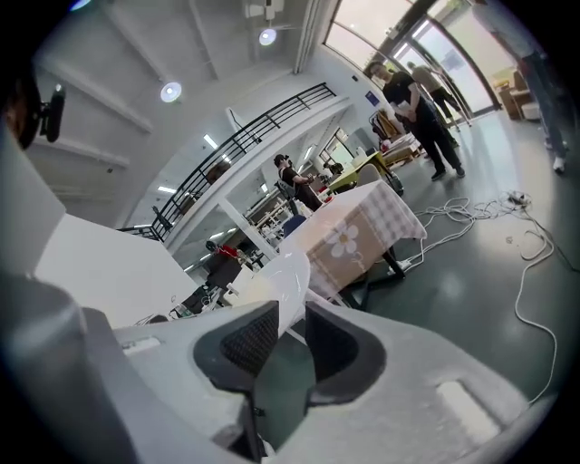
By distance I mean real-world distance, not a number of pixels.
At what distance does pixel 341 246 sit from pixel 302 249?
0.18 meters

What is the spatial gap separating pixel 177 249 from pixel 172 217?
107.9 cm

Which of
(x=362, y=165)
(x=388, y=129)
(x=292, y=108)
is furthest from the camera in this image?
(x=292, y=108)

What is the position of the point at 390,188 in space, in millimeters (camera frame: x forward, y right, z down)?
(605, 514, -227)

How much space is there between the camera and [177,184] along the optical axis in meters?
4.73

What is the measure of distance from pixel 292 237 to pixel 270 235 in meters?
2.91

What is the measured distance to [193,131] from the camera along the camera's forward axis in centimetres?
341.0

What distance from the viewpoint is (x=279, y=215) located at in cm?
382.2

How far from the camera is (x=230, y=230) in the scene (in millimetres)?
5496

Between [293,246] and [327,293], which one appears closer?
[327,293]

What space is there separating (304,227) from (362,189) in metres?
0.49

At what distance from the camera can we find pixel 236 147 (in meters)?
3.54

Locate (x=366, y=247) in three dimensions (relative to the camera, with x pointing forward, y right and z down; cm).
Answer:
(62.6, 37.2, 7.5)

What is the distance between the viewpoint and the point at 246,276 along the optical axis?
0.94 meters

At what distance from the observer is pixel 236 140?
134.56 inches

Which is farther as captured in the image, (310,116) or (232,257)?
(310,116)

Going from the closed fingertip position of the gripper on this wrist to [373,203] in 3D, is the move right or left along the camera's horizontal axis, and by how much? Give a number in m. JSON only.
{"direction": "right", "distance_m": 0.412}

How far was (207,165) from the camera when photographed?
3.54 metres

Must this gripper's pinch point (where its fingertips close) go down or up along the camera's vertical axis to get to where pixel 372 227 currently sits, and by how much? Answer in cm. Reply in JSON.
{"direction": "up", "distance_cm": 7.7}

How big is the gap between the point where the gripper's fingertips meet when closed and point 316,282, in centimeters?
56.1

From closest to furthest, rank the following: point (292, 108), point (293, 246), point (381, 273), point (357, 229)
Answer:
point (357, 229) < point (293, 246) < point (381, 273) < point (292, 108)

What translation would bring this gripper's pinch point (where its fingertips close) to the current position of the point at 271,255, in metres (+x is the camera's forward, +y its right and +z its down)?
(3.581, -0.529, 0.559)

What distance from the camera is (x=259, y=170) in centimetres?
390.4

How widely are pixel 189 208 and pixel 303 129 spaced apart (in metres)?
3.92

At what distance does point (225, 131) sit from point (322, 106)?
3825mm

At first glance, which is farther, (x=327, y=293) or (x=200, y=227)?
(x=200, y=227)

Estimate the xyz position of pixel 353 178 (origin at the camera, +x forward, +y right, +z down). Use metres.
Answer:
(1.880, 0.943, -0.821)
